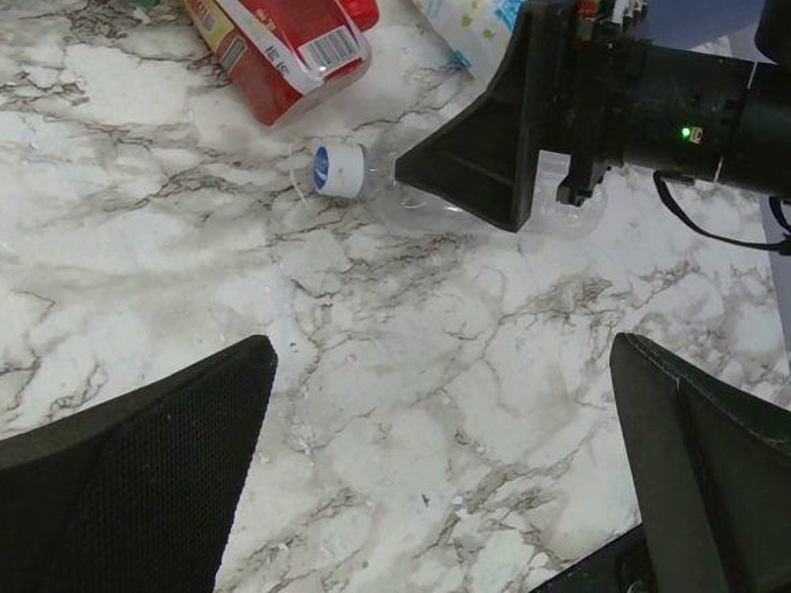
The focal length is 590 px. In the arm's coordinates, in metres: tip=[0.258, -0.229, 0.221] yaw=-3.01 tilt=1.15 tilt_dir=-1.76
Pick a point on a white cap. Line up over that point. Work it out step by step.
White cap: pixel (338, 161)
Spot straight below the gripper: (223, 362)
Gap right in the image ≈ 0.051 m
Gap up in the image ≈ 0.117 m
Image right, in the arm's axes = (cos(yaw), sin(yaw)) = (cos(-3.01), sin(-3.01)) = (-0.991, -0.131)
Image up, in the arm's axes = (-sin(yaw), cos(yaw)) = (0.131, -0.991)
Move = gap right * image right + gap up * image up = 0.051 * (-0.991, -0.131) + 0.117 * (0.131, -0.991) = (-0.035, -0.123) m
Target = tip + move = (0.258, -0.229) + (-0.035, -0.123) = (0.223, -0.352) m
Distance to move = sqrt((-0.035)^2 + (-0.123)^2) = 0.128 m
Lined up to begin with (within 0.02 m)? 0.128 >= 0.02, so no
